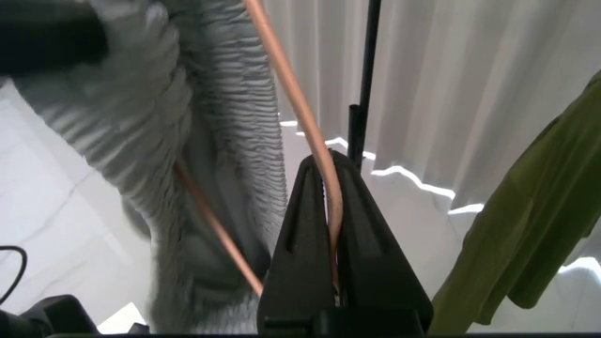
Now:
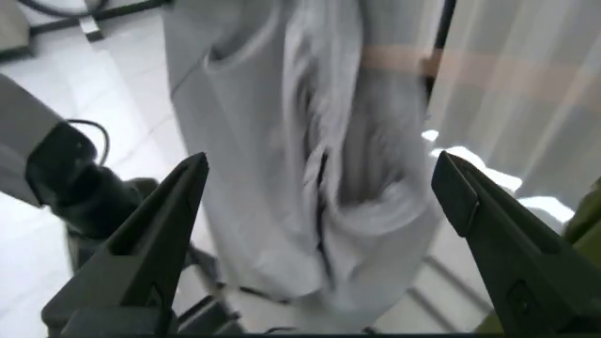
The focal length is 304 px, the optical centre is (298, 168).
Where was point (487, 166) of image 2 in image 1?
[423, 182]
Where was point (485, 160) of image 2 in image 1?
[420, 177]
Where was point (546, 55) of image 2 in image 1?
[456, 82]
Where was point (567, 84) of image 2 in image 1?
[478, 107]
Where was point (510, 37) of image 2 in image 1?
[424, 66]
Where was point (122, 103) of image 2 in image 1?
[34, 161]
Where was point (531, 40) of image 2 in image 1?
[442, 70]
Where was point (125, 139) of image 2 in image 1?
[42, 207]
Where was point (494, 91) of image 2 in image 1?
[419, 115]
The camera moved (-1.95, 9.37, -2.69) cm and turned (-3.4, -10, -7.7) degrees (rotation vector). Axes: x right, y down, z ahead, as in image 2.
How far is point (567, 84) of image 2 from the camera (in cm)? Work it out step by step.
Match in image 1: (478, 107)
Lens distortion: too large to triangulate
Depth by eye ≈ 100.6 cm
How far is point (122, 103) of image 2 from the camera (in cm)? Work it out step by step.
Match in image 1: (34, 161)
Lens distortion: small
Corrected for the turn = (34, 161) rotated by (3.4, 10, 7.7) degrees = (118, 117)
Parallax in y = 117 − 103 = 14 px
Pixels from centre = 117 − 168 = -51 px
Depth = (focal length × move down − pixels from centre × move ahead) ÷ parallax = (304 × 9.37 − (-51) × (-2.69)) ÷ 14 = (2848.48 − 137.19) ÷ 14 = 2711.29 ÷ 14 = 193.7 cm
